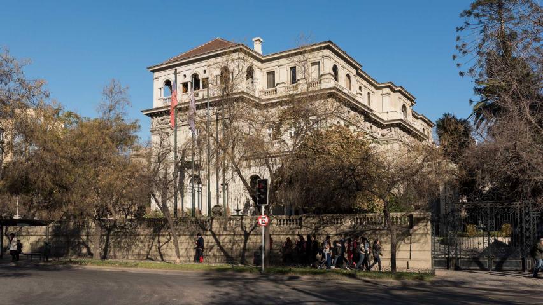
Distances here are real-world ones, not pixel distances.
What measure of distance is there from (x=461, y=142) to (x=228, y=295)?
15.6 m

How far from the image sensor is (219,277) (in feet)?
71.4

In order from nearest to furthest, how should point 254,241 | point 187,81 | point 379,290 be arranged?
point 379,290 → point 254,241 → point 187,81

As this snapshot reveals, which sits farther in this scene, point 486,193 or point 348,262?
point 486,193

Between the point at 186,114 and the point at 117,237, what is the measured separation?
32.2 ft

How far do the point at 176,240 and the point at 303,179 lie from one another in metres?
8.05

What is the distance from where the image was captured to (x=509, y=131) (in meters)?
19.4

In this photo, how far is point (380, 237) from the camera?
26.2m

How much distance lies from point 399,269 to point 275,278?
6.93 metres

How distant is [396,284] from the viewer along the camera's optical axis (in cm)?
1909

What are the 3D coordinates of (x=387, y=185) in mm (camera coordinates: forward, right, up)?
(23625, 4993, -1440)

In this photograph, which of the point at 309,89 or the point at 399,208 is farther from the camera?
the point at 399,208

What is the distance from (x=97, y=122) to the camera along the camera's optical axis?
2978 centimetres

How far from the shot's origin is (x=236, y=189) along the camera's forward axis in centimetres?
4666

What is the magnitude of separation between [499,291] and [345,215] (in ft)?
34.9

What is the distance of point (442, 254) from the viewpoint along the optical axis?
2655 centimetres

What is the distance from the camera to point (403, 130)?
2800 inches

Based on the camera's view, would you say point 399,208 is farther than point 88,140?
Yes

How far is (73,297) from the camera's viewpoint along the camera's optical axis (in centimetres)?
1499

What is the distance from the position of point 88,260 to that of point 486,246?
21411 millimetres

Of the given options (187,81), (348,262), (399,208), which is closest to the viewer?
(348,262)

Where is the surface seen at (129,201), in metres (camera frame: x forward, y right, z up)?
(32.59, -8.44, -2.90)

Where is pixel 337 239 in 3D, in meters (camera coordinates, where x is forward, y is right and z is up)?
(27.39, 3.28, -4.37)
